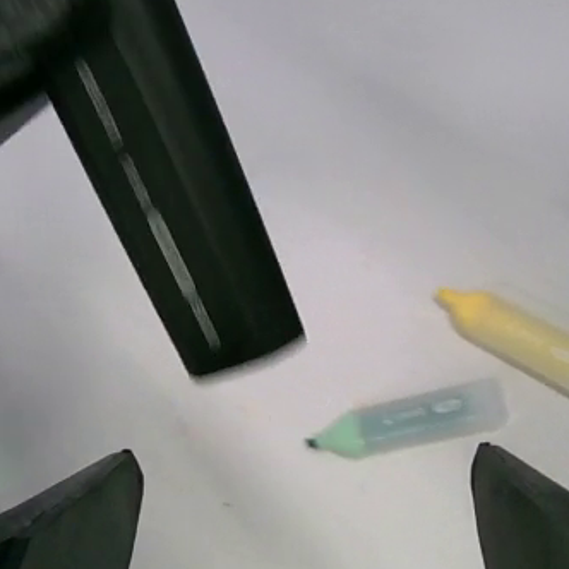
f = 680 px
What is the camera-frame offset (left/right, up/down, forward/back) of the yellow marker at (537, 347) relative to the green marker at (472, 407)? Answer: Right: 30mm, up: 28mm, back: 3mm.
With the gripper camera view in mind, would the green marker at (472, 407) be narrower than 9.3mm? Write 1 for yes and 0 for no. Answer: 0
